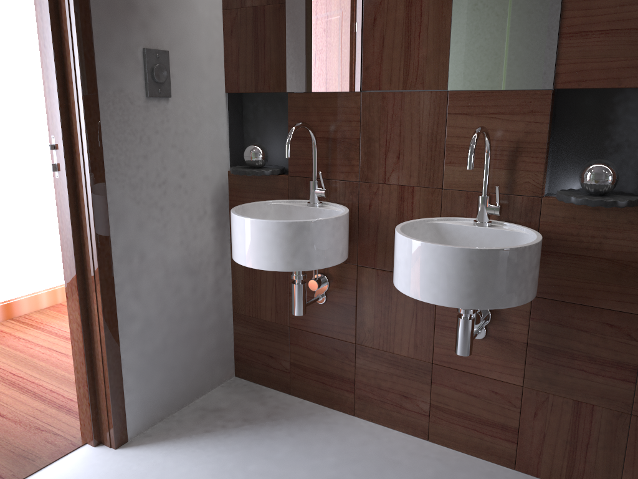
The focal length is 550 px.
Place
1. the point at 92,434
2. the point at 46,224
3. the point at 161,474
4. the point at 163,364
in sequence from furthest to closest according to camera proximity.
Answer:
the point at 46,224, the point at 163,364, the point at 92,434, the point at 161,474

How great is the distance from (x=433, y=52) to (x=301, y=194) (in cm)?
72

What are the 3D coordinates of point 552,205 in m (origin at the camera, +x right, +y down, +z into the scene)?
(0.71, -0.10, 1.67)

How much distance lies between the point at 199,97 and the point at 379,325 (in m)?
1.12

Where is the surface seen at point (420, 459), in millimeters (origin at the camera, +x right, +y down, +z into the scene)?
(362, 783, 1965)

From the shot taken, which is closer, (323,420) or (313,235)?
(313,235)

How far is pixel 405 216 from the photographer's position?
1.94 metres

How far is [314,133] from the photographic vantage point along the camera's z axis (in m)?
2.00

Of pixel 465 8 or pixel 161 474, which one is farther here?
pixel 161 474

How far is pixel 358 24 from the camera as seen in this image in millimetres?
1888

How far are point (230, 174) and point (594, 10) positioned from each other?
1.44 m

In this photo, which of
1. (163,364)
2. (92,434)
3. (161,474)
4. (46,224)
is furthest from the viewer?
(46,224)

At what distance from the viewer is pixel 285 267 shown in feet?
5.84

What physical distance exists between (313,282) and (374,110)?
686 mm

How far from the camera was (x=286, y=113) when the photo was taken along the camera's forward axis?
2.26 metres

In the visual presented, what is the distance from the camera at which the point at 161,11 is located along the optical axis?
6.36ft

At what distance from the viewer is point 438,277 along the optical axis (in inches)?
58.0

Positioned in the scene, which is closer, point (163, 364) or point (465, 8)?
point (465, 8)

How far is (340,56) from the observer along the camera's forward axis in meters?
1.95

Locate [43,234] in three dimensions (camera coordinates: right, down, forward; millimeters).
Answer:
(-1673, -32, 3360)

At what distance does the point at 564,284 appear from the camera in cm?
170

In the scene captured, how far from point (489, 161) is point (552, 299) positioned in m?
0.48

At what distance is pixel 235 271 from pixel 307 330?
0.42m
